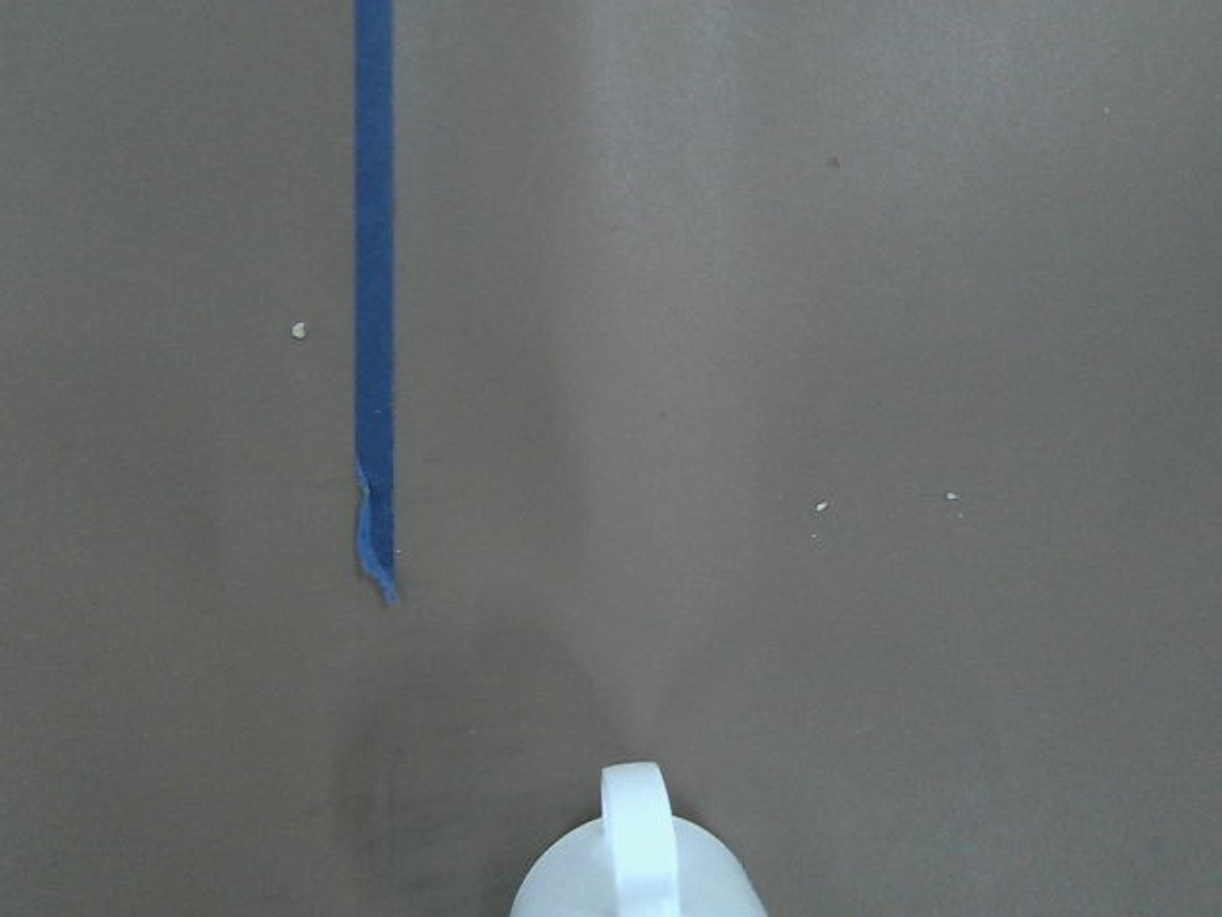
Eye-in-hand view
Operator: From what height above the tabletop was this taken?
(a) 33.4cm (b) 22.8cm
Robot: b
